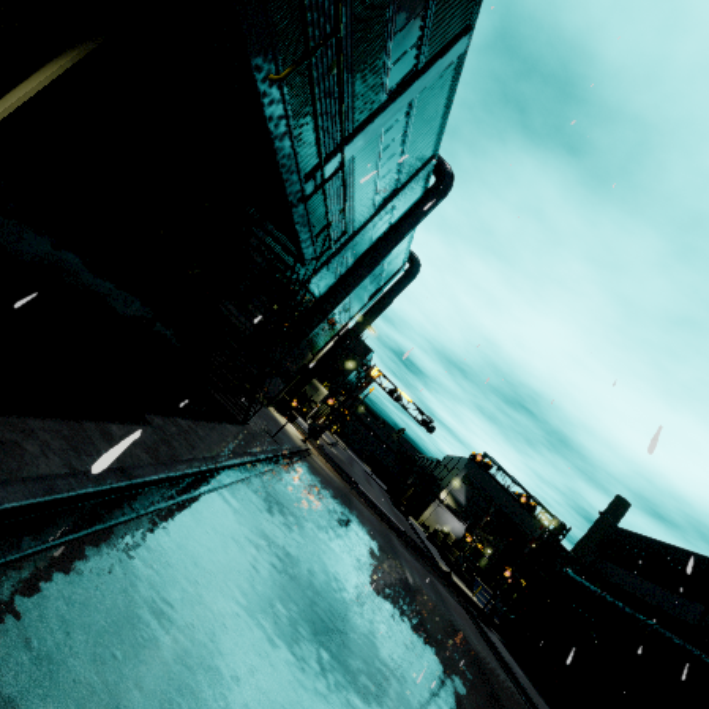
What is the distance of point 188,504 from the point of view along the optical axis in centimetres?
969

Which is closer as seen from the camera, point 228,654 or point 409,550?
point 228,654

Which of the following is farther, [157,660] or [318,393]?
[318,393]

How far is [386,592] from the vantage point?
18.4 metres

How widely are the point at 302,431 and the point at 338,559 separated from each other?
2646 cm

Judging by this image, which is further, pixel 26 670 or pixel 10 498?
pixel 10 498

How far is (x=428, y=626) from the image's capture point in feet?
65.5

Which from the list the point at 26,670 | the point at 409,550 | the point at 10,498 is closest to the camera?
the point at 26,670

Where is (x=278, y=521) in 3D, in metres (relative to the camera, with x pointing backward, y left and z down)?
(-14.16, 2.05, 4.39)

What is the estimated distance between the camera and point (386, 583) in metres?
19.9

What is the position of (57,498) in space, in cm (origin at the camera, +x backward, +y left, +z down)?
(-570, 324, 152)

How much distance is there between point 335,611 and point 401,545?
89.4ft

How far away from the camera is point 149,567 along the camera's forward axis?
6772mm

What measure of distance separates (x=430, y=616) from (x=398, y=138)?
63.6 ft

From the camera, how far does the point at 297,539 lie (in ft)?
47.0

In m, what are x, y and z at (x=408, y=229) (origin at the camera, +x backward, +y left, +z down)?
(-24.67, -2.67, -6.35)

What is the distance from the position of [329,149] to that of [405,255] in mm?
22724

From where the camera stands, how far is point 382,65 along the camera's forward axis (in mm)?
13387

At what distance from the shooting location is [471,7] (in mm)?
14890

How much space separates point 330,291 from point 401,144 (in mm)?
7638

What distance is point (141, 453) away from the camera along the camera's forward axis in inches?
349

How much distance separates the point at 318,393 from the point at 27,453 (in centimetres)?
6690

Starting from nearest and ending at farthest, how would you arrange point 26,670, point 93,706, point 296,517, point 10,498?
point 26,670 < point 93,706 < point 10,498 < point 296,517
